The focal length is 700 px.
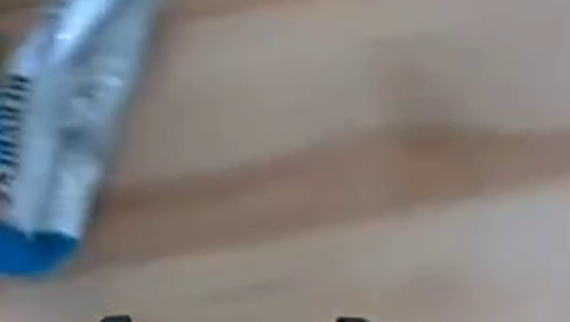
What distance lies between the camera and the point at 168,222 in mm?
173

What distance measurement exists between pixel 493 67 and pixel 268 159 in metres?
0.060

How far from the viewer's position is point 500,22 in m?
0.184

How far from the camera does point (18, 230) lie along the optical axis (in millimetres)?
155

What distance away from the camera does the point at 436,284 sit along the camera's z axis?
180mm

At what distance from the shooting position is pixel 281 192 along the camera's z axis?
0.177 meters

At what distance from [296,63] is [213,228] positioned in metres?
0.046

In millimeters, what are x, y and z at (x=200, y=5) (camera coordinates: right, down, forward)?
(-22, -38, 176)

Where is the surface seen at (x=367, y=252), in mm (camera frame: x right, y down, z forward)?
(20, 23, 178)

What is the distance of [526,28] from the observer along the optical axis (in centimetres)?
18.5

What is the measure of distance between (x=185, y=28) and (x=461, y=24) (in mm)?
68

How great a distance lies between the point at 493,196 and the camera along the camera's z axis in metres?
0.182

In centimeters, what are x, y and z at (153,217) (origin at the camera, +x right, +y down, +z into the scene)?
(-3.3, 1.4, 17.3)

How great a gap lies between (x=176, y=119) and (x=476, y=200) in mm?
77

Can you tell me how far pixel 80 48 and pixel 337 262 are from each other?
0.267ft

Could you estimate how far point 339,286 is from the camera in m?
0.177

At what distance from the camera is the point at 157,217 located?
0.568 ft

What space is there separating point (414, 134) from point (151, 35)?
2.75 inches
